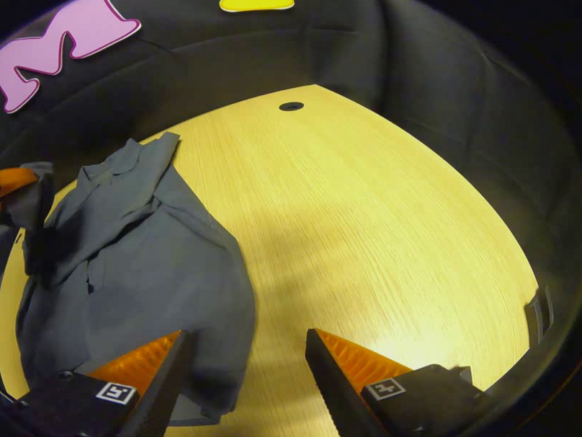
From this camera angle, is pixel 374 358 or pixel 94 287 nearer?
pixel 374 358

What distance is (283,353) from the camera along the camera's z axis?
163 mm

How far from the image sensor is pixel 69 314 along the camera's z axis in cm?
18.5

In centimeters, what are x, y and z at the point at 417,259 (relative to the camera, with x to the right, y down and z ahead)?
(12.6, 4.1, 20.1)

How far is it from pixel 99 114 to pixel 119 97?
69mm

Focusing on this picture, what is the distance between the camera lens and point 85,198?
0.375 meters

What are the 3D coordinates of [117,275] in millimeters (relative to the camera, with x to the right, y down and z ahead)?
(-221, 80, 228)

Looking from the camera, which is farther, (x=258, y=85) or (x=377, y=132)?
(x=258, y=85)

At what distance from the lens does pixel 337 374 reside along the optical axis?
0.086 meters

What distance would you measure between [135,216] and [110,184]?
213mm

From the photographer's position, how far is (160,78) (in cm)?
36.6

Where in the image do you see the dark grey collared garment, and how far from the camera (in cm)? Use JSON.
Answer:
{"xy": [139, 260], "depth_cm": 23.9}

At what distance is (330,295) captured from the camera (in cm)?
19.3

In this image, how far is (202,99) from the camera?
48.3 centimetres

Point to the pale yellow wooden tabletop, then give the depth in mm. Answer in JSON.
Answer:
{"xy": [355, 210], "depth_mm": 251}

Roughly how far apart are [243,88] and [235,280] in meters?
0.538

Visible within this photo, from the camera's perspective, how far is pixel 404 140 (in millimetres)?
330

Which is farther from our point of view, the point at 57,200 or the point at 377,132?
the point at 57,200

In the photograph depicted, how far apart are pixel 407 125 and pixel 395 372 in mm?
667
